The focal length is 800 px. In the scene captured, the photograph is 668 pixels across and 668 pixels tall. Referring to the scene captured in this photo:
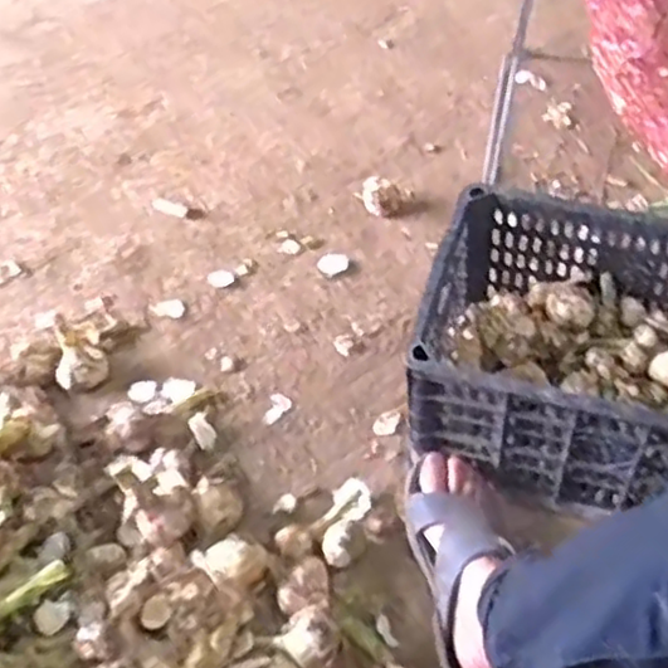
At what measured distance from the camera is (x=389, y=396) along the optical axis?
1.05 meters

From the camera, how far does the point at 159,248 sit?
4.161 feet

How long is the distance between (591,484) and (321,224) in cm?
60.1

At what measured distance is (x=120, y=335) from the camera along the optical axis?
114.8 cm

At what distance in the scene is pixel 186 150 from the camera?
1416mm

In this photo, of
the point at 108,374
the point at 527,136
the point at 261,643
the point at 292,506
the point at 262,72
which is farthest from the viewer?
the point at 262,72

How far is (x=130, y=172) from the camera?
1393 millimetres

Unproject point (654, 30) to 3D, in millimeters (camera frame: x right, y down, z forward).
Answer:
(450, -427, 1051)

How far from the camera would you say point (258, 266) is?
1.22 metres

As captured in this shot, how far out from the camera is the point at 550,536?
942 millimetres

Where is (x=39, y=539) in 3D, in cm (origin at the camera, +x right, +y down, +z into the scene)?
(-30.7, 21.4, 93.7)

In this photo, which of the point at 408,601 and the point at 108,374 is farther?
the point at 108,374

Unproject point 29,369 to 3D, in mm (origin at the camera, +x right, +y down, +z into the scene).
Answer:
(-373, 39, 1078)

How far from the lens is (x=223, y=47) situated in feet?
5.29

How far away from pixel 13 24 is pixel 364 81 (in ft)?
2.52

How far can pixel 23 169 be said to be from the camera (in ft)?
4.63

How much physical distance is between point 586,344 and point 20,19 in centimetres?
140.8

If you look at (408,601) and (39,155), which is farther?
(39,155)

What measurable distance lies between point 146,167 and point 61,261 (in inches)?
9.24

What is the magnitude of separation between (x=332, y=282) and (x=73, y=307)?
36.4cm

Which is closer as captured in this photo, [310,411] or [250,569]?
[250,569]

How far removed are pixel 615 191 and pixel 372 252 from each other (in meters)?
0.43

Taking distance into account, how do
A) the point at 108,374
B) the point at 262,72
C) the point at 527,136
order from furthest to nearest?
the point at 262,72, the point at 527,136, the point at 108,374
